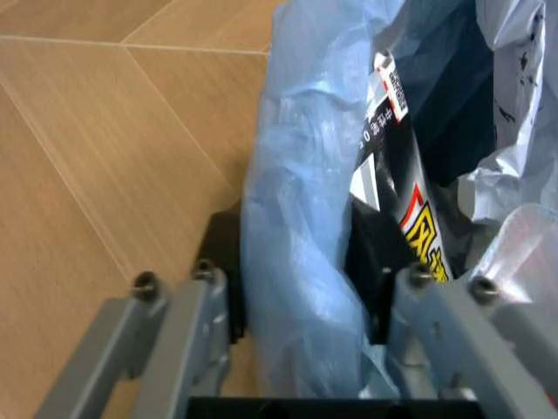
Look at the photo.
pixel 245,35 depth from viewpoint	44.3 cm
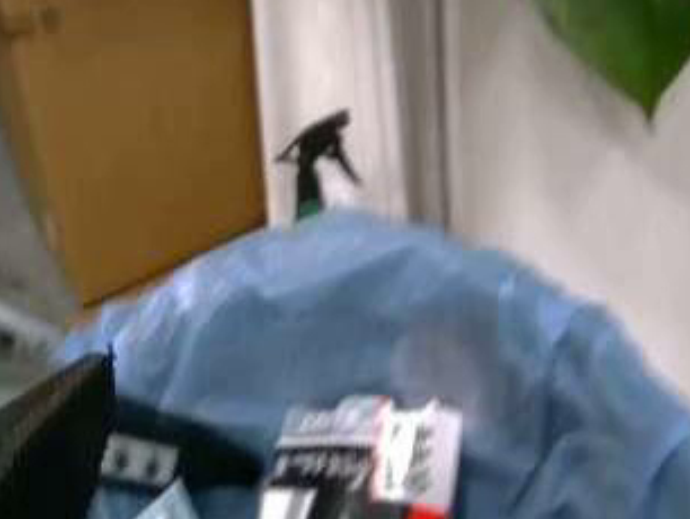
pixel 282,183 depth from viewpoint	100.8 cm
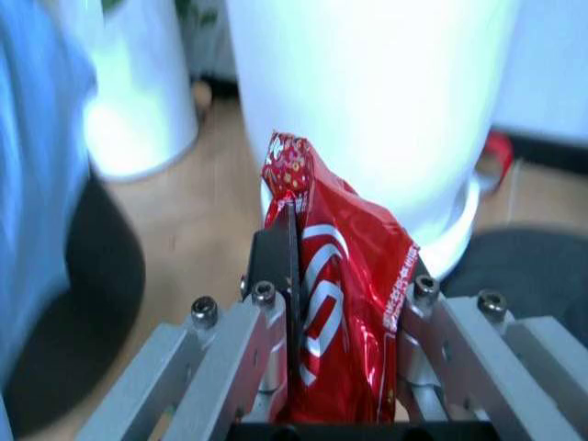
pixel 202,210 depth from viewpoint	83.6 cm
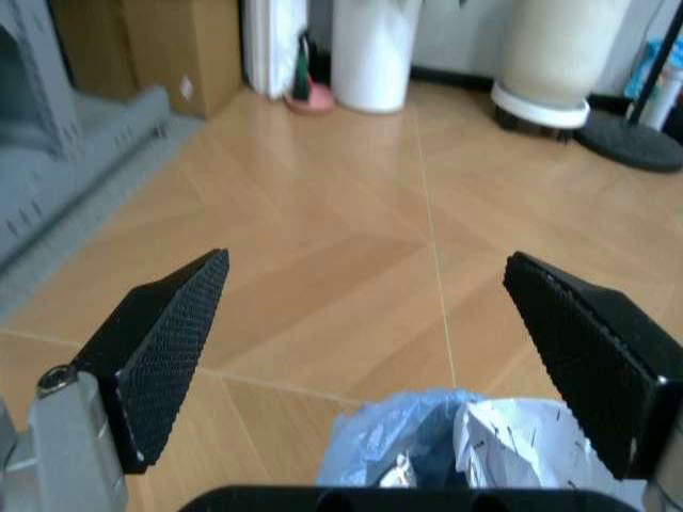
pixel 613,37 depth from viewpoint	128.6 cm
